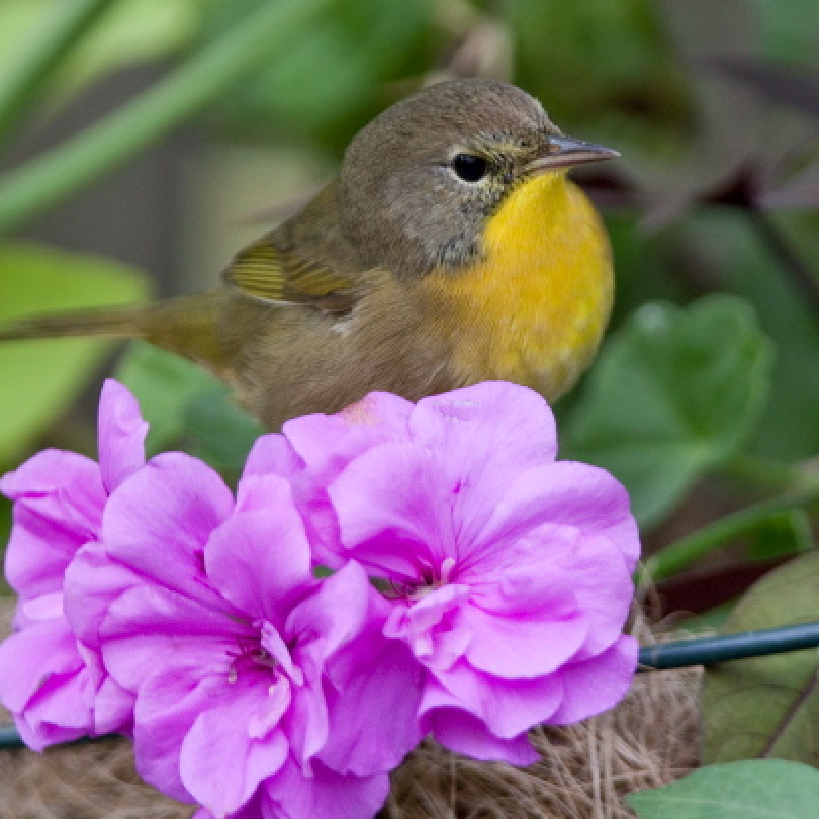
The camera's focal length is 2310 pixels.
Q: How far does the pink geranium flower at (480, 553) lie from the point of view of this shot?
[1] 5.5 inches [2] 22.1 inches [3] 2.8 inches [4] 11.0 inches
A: 4
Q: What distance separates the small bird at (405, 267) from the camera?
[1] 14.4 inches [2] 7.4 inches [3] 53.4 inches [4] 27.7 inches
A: 1
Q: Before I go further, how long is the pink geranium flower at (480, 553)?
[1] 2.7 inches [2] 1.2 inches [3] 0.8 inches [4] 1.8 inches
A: 4
